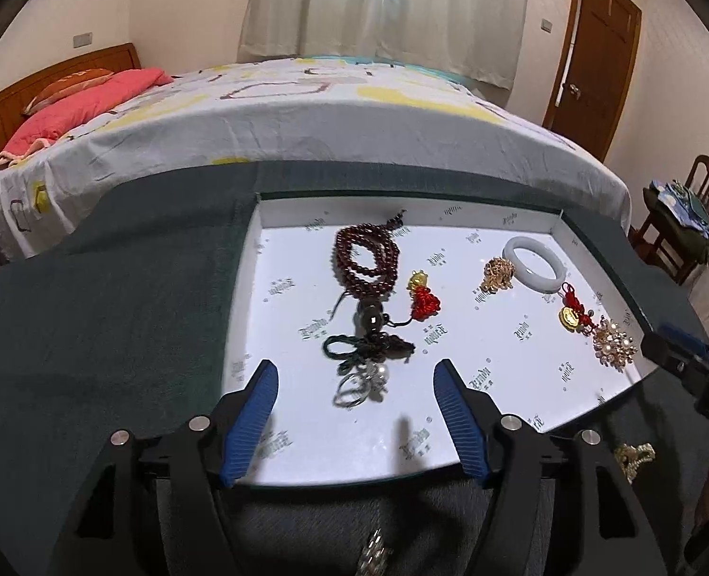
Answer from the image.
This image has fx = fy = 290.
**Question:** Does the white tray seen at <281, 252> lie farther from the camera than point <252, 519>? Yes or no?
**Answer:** yes

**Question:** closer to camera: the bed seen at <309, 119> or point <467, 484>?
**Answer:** point <467, 484>

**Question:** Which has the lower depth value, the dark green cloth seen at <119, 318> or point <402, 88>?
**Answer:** dark green cloth seen at <119, 318>

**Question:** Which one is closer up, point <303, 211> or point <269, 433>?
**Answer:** point <269, 433>

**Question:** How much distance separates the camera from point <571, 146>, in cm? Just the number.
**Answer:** 45.9

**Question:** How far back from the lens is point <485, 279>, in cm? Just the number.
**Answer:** 21.7

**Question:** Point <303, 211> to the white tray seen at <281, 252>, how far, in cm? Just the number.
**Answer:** 4.2

